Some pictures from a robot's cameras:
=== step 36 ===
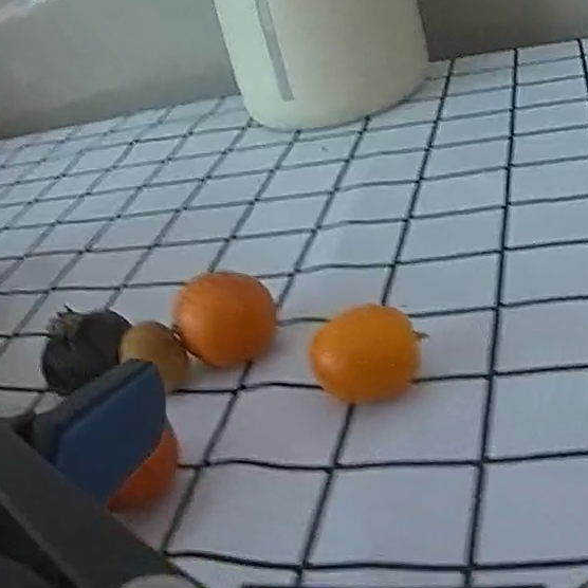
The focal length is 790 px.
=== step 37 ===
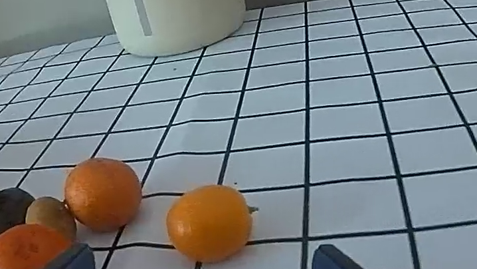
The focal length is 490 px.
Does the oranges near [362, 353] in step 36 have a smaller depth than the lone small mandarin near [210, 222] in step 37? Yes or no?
No
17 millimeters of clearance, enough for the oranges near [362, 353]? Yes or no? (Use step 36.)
No
